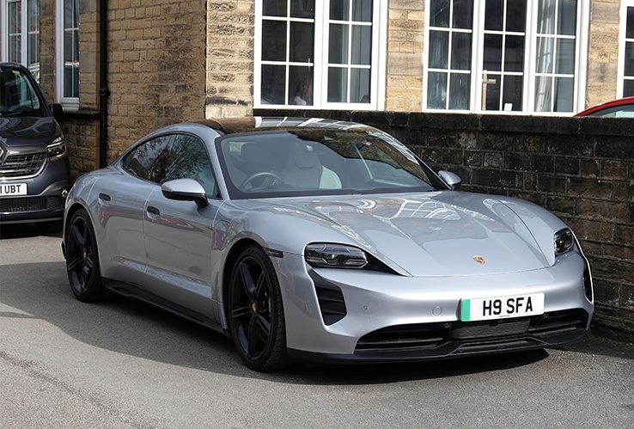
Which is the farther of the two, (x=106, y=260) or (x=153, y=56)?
(x=153, y=56)

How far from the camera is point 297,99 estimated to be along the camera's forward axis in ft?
43.8

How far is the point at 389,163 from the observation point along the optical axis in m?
7.27

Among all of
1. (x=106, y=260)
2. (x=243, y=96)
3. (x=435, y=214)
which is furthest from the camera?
(x=243, y=96)

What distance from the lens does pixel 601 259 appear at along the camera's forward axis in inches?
293

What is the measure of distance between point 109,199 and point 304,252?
2.61 m

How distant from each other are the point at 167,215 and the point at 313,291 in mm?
1744

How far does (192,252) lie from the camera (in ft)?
22.1

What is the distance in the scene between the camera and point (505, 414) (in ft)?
17.2

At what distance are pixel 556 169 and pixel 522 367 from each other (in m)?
2.16

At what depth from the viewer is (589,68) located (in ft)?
49.7

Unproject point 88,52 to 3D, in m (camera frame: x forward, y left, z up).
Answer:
(15.20, 3.12, 2.22)

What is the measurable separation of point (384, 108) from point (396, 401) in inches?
332

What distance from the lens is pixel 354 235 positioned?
5.85 m

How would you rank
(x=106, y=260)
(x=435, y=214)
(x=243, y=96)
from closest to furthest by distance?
(x=435, y=214) < (x=106, y=260) < (x=243, y=96)

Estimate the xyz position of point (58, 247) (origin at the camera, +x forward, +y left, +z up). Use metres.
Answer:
(11.49, 2.67, -0.34)

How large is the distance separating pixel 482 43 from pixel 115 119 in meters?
4.88

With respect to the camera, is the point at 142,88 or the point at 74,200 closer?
the point at 74,200

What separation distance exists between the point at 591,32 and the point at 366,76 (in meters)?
3.53

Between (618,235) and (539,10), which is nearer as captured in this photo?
(618,235)

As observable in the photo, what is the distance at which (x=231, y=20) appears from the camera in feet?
41.8

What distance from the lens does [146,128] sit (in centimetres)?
1384

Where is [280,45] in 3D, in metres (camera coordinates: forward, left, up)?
(13.24, 0.44, 2.01)
